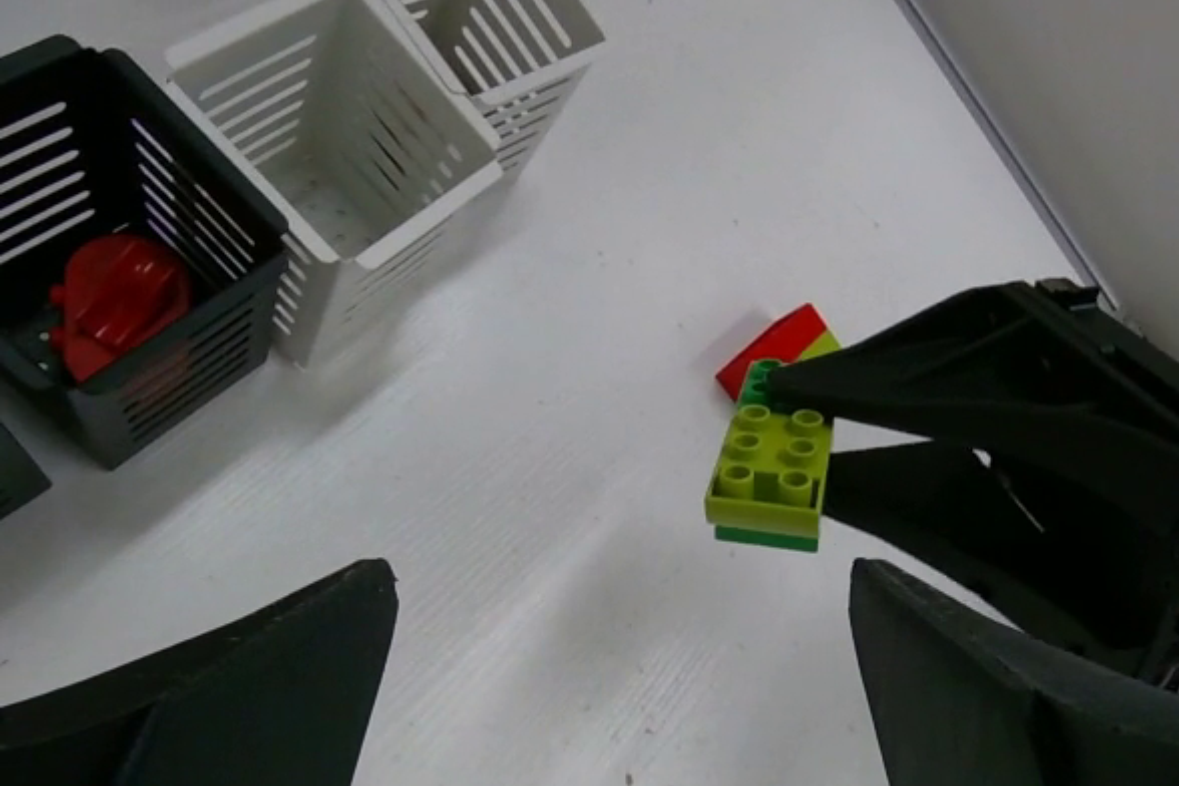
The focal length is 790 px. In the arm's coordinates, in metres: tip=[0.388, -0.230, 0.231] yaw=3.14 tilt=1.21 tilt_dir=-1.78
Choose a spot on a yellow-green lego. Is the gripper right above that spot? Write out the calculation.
Yellow-green lego: pixel (772, 464)
Where the gripper would land: (394, 647)
Gap right in the image ≈ 0.069 m
Gap up in the image ≈ 0.043 m
Image right, in the arm's axes = (cos(yaw), sin(yaw)) = (cos(3.14), sin(3.14)) = (-1.000, 0.002)
Image up, in the arm's axes = (-sin(yaw), cos(yaw)) = (-0.002, -1.000)
Move = gap right * image right + gap up * image up = 0.069 * (-1.000, 0.002) + 0.043 * (-0.002, -1.000) = (-0.069, -0.043) m
Target = tip + move = (0.388, -0.230) + (-0.069, -0.043) = (0.319, -0.273) m
Distance to move = sqrt((-0.069)^2 + (-0.043)^2) = 0.081 m
Lined up (within 0.02 m)? 0.081 >= 0.02, so no
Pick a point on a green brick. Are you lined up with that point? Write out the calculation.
Green brick: pixel (728, 534)
Where the gripper would land: (394, 647)
Gap right in the image ≈ 0.062 m
Gap up in the image ≈ 0.024 m
Image right, in the arm's axes = (cos(yaw), sin(yaw)) = (cos(3.14), sin(3.14)) = (-1.000, 0.002)
Image up, in the arm's axes = (-sin(yaw), cos(yaw)) = (-0.002, -1.000)
Move = gap right * image right + gap up * image up = 0.062 * (-1.000, 0.002) + 0.024 * (-0.002, -1.000) = (-0.062, -0.024) m
Target = tip + move = (0.388, -0.230) + (-0.062, -0.024) = (0.326, -0.254) m
Distance to move = sqrt((-0.062)^2 + (-0.024)^2) = 0.066 m
Lined up (within 0.02 m)? 0.066 >= 0.02, so no
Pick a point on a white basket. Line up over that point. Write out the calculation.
White basket: pixel (317, 97)
Where the gripper would land: (394, 647)
Gap right in the image ≈ -0.058 m
Gap up in the image ≈ 0.214 m
Image right, in the arm's axes = (cos(yaw), sin(yaw)) = (cos(3.14), sin(3.14)) = (-1.000, 0.002)
Image up, in the arm's axes = (-sin(yaw), cos(yaw)) = (-0.002, -1.000)
Move = gap right * image right + gap up * image up = -0.058 * (-1.000, 0.002) + 0.214 * (-0.002, -1.000) = (0.058, -0.214) m
Target = tip + move = (0.388, -0.230) + (0.058, -0.214) = (0.446, -0.444) m
Distance to move = sqrt(0.058^2 + (-0.214)^2) = 0.222 m
Already lined up (within 0.02 m)? 0.222 >= 0.02, so no
